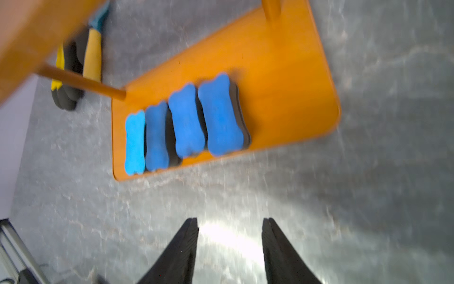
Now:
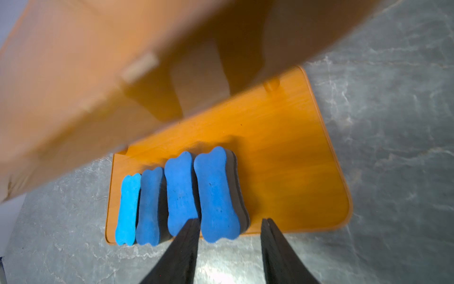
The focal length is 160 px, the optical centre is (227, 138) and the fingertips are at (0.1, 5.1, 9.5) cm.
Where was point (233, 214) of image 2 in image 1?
[238, 129]
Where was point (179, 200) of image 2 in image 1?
[185, 127]
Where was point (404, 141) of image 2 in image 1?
[390, 47]
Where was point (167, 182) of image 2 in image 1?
[172, 113]
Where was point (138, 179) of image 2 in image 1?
[142, 116]
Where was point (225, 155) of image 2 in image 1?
[228, 80]
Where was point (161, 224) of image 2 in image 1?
[170, 150]
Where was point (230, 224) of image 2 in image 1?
[235, 138]
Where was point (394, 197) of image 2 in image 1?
[377, 95]
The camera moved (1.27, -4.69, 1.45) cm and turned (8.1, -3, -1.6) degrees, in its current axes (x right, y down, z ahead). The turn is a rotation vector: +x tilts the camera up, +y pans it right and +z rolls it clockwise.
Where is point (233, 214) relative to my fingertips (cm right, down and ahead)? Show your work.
In image 1: (238, 129)
Lens distortion: small, but non-square pixels can throw off triangulation
Estimated depth: about 11.6 cm
Right of the camera: about 0.4 cm
Down from the camera: about 5.1 cm
From the fingertips = (right, down, depth) - fingertips = (0.4, 5.1, 11.6) - (0.1, 5.1, 9.5) = (0.3, 0.0, 2.1) cm
Between the fingers? no
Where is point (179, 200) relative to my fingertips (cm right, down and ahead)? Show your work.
In image 1: (185, 127)
Lens distortion: small
Corrected for the turn = (185, 127) rotated by (-8.1, 3, 1.6) degrees = (194, 149)
Shift in y = 149 - 200 = -51 px
Pixels from centre = 149 - 138 = 11 px
Depth = (focal length * move down - pixels from centre * move ahead) / shift = (160 * (-4.69) - 11 * 1.45) / (-51) = (-750.4 - 15.95) / (-51) = -766.35 / (-51) = 15.0 cm
Right of the camera: about -4.6 cm
Down from the camera: about 5.5 cm
From the fingertips = (right, down, depth) - fingertips = (-4.6, 5.5, 15.0) - (0.1, 5.1, 9.5) = (-4.7, 0.4, 5.5) cm
Between the fingers? no
